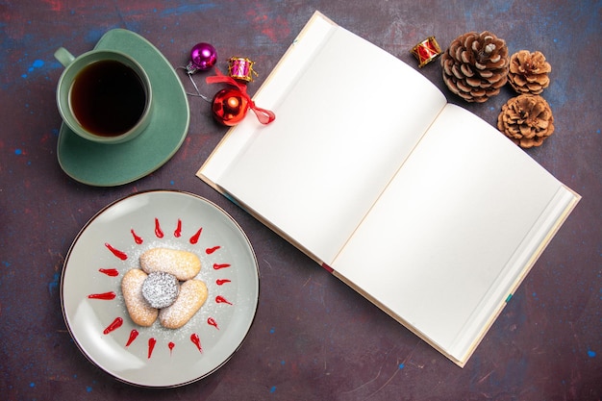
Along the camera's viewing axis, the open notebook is 773 millimeters out.
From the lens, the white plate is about 782 millimeters away.
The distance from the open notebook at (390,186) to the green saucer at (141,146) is 264 millimeters.
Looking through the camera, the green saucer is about 775 millimeters away.
